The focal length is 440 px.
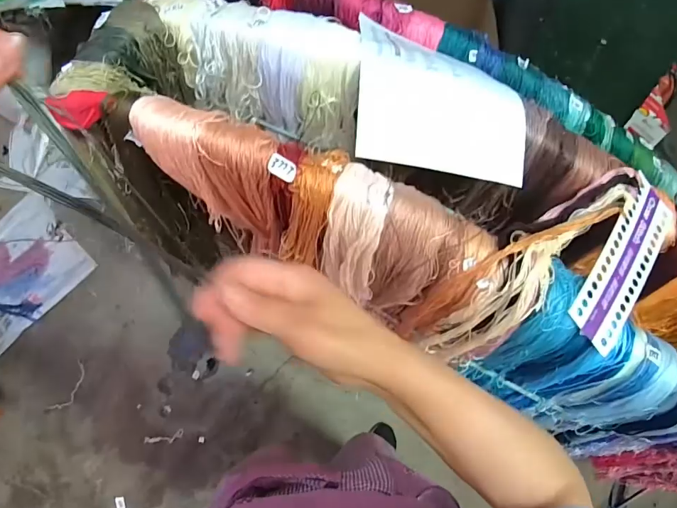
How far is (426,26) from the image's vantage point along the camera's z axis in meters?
0.631

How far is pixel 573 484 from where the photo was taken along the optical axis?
295 millimetres

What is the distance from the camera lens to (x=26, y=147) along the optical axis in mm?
1474

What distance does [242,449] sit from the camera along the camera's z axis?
1.211 metres

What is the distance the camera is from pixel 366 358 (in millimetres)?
284

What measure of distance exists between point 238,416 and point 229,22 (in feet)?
3.633

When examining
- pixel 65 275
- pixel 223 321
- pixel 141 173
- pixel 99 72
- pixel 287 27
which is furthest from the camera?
pixel 65 275

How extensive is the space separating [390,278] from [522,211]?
9.39 inches

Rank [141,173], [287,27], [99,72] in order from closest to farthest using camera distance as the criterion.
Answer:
[99,72]
[287,27]
[141,173]

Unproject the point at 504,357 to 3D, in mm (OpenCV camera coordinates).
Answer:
(249, 139, 603)

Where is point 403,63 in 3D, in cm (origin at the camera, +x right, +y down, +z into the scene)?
(9.1, -23.5, 51.0)

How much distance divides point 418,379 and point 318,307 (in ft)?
0.279

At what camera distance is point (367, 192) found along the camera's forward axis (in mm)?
477

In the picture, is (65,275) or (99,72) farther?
(65,275)

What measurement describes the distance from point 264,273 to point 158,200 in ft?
1.295

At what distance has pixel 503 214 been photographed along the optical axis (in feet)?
2.040

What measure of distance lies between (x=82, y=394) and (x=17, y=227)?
707mm

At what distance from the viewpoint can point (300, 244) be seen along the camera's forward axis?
1.856ft

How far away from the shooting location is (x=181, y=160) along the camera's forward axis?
0.487m

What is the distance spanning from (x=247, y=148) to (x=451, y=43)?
0.404 m

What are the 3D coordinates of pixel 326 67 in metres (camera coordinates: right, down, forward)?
(-0.004, -0.233, 0.522)

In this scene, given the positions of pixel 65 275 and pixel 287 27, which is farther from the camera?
pixel 65 275

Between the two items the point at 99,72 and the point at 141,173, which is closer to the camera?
the point at 99,72
